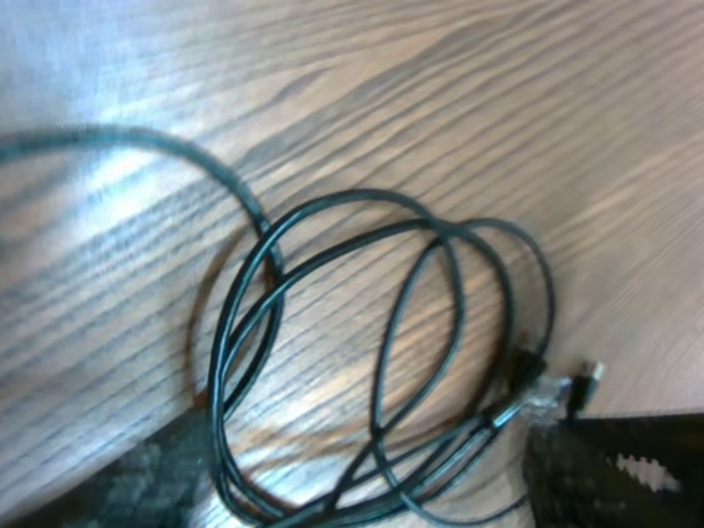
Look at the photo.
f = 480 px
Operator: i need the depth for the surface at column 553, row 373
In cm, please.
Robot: 30.8 centimeters
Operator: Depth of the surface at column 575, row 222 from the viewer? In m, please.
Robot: 0.292 meters
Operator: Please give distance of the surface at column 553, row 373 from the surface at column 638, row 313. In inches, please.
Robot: 4.3 inches
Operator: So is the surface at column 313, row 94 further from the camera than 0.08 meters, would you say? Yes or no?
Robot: yes
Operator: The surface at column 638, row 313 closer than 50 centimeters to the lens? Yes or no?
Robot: yes
